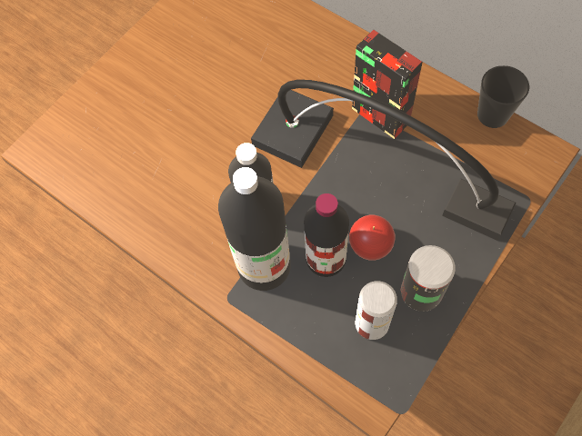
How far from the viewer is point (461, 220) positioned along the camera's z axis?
1141 millimetres

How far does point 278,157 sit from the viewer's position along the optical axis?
1.220m

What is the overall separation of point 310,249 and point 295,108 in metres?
0.304

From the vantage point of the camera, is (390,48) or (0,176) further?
(0,176)

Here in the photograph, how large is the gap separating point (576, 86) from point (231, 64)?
70.7cm

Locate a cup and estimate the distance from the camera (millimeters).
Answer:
[501,90], 1219 millimeters

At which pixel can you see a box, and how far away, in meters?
(386, 80), 1.106 meters

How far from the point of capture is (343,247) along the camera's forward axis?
104.1 cm

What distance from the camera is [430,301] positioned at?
1046 millimetres

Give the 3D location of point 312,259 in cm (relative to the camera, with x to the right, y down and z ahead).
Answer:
(3.3, 6.4, 107.8)

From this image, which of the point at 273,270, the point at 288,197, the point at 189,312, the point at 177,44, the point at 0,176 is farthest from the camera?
the point at 0,176

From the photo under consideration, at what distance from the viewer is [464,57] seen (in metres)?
1.577

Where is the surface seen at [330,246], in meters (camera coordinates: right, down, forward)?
(0.057, 0.042, 1.008)

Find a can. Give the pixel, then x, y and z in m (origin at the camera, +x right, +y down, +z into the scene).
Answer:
(427, 277), at (0.195, 0.085, 0.993)

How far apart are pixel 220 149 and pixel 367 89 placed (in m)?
0.280

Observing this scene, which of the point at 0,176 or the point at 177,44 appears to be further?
the point at 0,176

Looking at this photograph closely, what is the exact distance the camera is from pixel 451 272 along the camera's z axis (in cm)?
99.5

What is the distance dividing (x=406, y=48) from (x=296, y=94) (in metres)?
0.555

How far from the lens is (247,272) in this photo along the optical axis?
1053 millimetres

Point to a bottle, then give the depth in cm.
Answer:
(326, 236), 98.7 cm

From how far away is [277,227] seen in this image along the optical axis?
3.063ft
